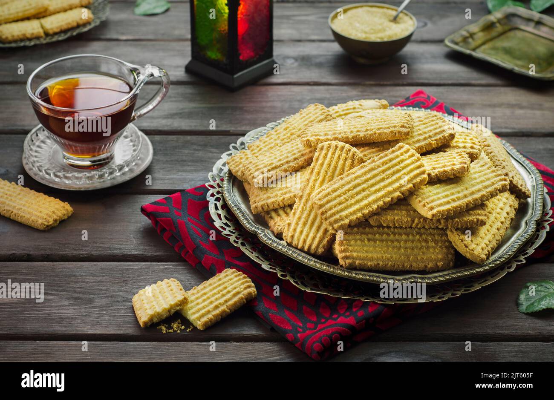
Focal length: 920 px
Q1. I'd like the distance from the camera to the stack of cookies at pixel [382, 186]. Answer in centimetres.
A1. 66.4

Q2. Tell me if the glass tea cup at pixel [90, 103] is farther away than the silver serving tray at pixel [327, 265].
A2. Yes

Q3. Report the point-to-point distance between the spot at pixel [134, 206] and the glass saucer at pixel [76, 179]. Answer in centimetres.
A3. 5.5

Q4. Can you tell how far the ridged rectangular cookie at pixel [394, 249] is from the camera (centimetres)?
A4. 65.8

